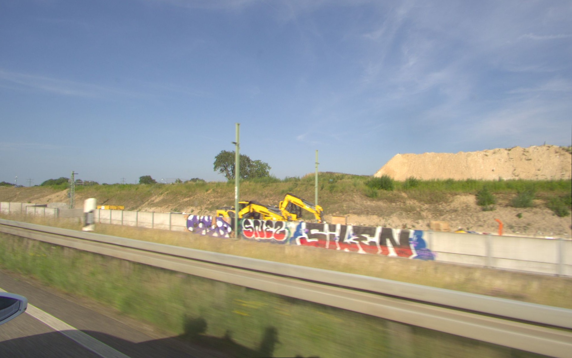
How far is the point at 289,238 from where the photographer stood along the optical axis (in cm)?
1928

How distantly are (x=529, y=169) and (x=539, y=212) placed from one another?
20035 millimetres

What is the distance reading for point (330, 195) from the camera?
45.7 meters

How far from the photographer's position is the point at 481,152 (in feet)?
190

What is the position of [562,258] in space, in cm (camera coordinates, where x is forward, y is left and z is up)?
(1233, -1166, -300)

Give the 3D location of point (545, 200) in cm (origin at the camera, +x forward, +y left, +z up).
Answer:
(3593, -3185, -186)

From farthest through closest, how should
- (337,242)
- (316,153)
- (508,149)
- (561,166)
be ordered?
(508,149) > (561,166) > (316,153) > (337,242)

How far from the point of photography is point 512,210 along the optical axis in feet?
118

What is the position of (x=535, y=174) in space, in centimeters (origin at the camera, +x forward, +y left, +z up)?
(4804, -4098, 153)

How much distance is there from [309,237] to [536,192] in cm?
3640

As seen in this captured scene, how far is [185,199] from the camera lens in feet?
199

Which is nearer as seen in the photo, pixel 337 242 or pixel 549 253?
pixel 549 253

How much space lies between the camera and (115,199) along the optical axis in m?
72.8

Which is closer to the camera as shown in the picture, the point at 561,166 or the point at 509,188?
the point at 509,188

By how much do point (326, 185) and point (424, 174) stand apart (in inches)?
837

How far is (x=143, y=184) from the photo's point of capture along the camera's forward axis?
248 ft

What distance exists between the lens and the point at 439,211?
1548 inches

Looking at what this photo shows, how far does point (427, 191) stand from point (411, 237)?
32678 mm

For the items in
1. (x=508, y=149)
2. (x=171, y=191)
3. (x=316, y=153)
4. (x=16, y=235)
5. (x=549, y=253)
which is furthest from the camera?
(x=171, y=191)

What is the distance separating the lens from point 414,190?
45719mm

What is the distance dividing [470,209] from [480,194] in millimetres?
2854

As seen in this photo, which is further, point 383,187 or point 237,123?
point 383,187

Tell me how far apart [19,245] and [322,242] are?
14.3 meters
